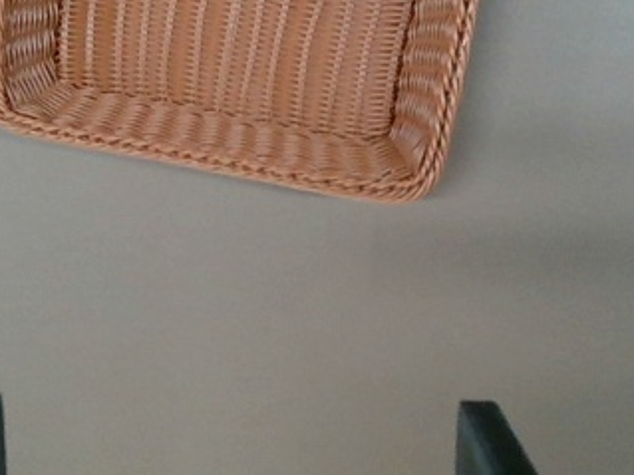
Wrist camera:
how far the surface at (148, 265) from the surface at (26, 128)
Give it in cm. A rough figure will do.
16
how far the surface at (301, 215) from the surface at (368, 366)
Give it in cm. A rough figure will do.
14
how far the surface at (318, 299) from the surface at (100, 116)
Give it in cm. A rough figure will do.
23
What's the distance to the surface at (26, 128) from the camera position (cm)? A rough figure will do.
55
